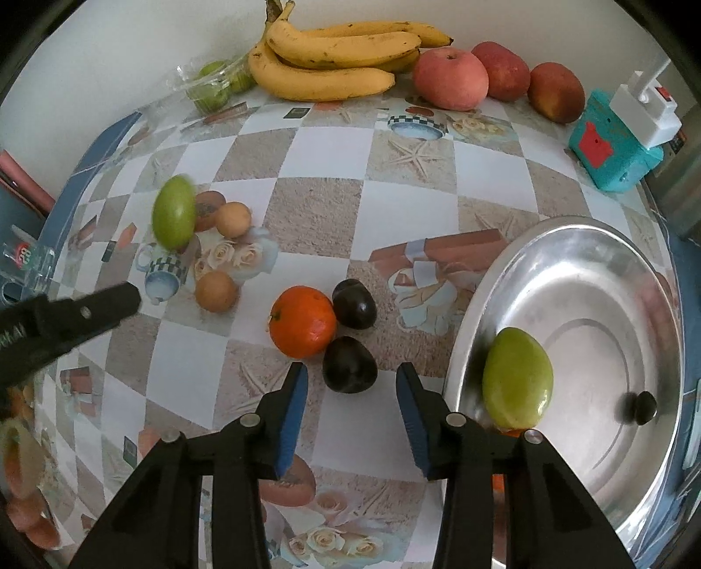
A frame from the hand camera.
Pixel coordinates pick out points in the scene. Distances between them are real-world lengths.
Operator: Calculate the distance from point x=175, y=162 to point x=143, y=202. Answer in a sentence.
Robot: The vector from point x=175, y=162 to point x=143, y=202 has a length of 5.4 cm.
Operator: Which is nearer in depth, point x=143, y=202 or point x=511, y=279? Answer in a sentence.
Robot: The nearer to the camera, of point x=143, y=202 and point x=511, y=279, is point x=511, y=279.
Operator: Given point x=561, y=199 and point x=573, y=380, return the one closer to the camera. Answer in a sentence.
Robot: Comparing how far point x=561, y=199 and point x=573, y=380 are from the camera, the nearer is point x=573, y=380.
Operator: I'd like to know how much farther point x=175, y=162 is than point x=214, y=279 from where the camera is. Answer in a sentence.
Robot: Behind point x=214, y=279, at a greater camera distance, sits point x=175, y=162, by 6.9 cm.
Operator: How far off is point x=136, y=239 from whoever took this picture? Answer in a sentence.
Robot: Seen from the camera, point x=136, y=239 lies at a depth of 19.1 cm.
